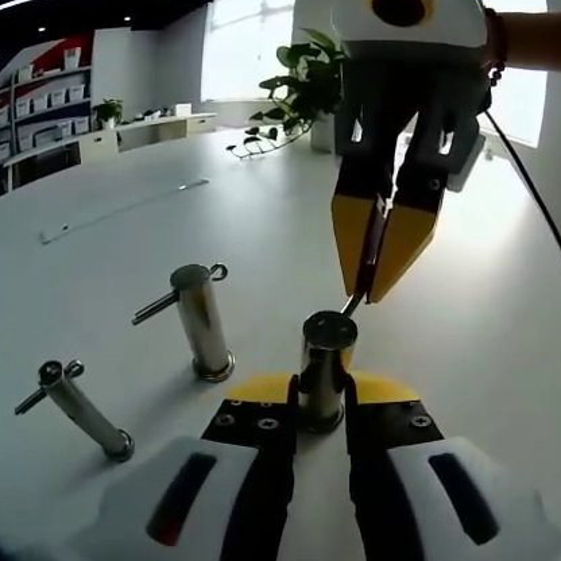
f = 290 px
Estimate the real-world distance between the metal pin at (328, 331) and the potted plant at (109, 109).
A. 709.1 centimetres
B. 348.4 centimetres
B.
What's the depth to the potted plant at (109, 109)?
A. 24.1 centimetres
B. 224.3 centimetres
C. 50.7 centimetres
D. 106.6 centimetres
B.
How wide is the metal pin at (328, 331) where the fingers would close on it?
1.7 centimetres
